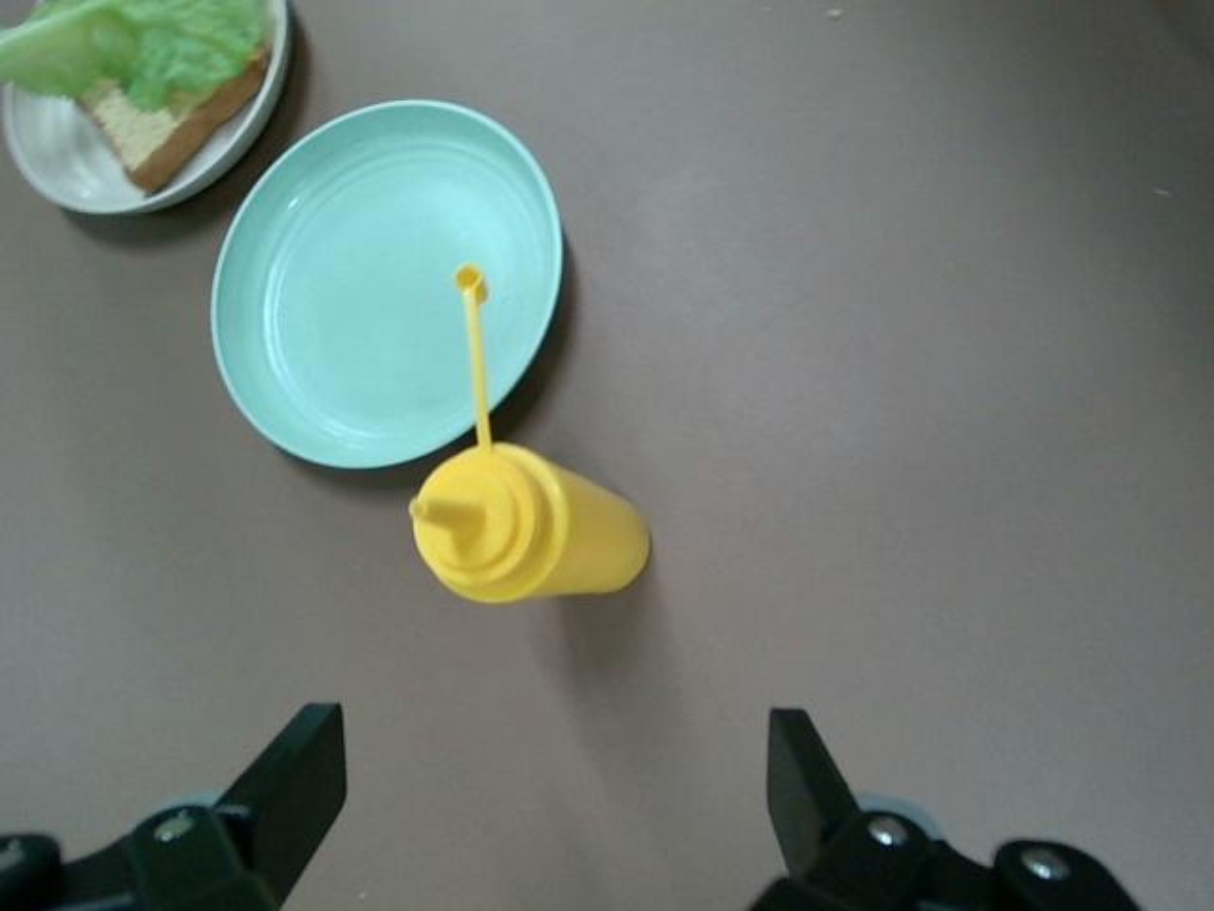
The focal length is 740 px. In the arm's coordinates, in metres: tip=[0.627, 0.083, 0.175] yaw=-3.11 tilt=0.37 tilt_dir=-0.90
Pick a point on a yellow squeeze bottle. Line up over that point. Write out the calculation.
Yellow squeeze bottle: pixel (513, 526)
Going straight down, the gripper lands at: (673, 656)
Error right in the image ≈ -0.023 m
Error up in the image ≈ 0.048 m
Image right, in the arm's axes = (cos(yaw), sin(yaw)) = (cos(-3.11), sin(-3.11)) = (-1.000, -0.032)
Image up, in the arm's axes = (-sin(yaw), cos(yaw)) = (0.032, -1.000)
Move = error right × image right + error up × image up = -0.023 × (-1.000, -0.032) + 0.048 × (0.032, -1.000) = (0.025, -0.047) m
Goal = tip + move = (0.627, 0.083) + (0.025, -0.047) = (0.652, 0.036) m
Length of the move = √(0.025² + (-0.047)²) = 0.053 m
Lined up to begin with (within 0.02 m)? 0.053 ≥ 0.02, so no
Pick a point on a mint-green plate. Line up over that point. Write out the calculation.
Mint-green plate: pixel (338, 336)
Going straight down, the gripper lands at: (673, 656)
Error right in the image ≈ -0.177 m
Error up in the image ≈ 0.168 m
Image right, in the arm's axes = (cos(yaw), sin(yaw)) = (cos(-3.11), sin(-3.11)) = (-1.000, -0.032)
Image up, in the arm's axes = (-sin(yaw), cos(yaw)) = (0.032, -1.000)
Move = error right × image right + error up × image up = -0.177 × (-1.000, -0.032) + 0.168 × (0.032, -1.000) = (0.182, -0.162) m
Goal = tip + move = (0.627, 0.083) + (0.182, -0.162) = (0.809, -0.079) m
Length of the move = √(0.182² + (-0.162)²) = 0.244 m
Lined up to begin with (within 0.02 m)? 0.244 ≥ 0.02, so no
